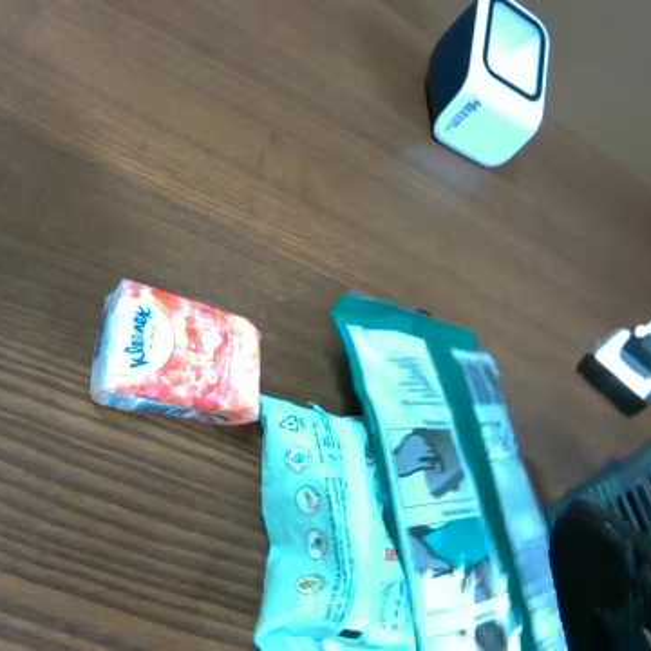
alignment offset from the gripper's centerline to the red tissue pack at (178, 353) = 3.3 cm left, 5.1 cm down.
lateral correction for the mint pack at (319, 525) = Right.
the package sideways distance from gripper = 9.7 cm right.
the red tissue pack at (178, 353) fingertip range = 16.5 cm.
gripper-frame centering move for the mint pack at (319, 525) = 2.8 cm right, 11.5 cm down.
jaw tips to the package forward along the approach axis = 15.4 cm.
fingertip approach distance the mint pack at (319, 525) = 11.8 cm.
